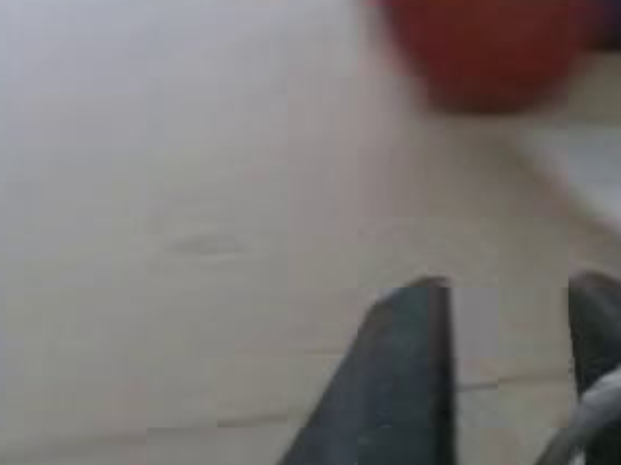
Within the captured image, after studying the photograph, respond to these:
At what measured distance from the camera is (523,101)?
296mm

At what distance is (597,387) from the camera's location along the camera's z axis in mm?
71

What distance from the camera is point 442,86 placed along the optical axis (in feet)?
0.997

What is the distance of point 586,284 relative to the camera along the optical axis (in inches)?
3.60

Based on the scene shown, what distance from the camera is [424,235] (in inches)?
9.67

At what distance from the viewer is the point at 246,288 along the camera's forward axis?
22.8 centimetres

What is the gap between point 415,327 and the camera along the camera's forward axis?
0.080 meters

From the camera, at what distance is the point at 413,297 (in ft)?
0.283
